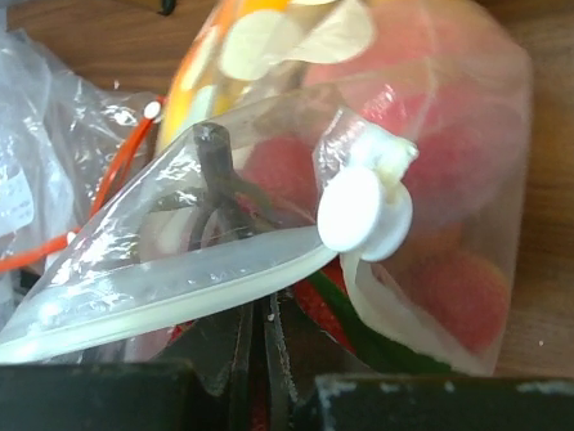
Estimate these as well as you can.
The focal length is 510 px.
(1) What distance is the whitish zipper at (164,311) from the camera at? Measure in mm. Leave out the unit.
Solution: 90
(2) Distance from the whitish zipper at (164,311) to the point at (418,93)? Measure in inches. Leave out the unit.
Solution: 3.1
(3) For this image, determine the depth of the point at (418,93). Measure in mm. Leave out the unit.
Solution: 125
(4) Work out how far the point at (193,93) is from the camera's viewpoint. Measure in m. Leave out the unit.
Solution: 0.167
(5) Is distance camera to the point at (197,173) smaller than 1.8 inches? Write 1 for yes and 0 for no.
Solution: 0
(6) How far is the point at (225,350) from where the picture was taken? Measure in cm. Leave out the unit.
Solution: 8.6
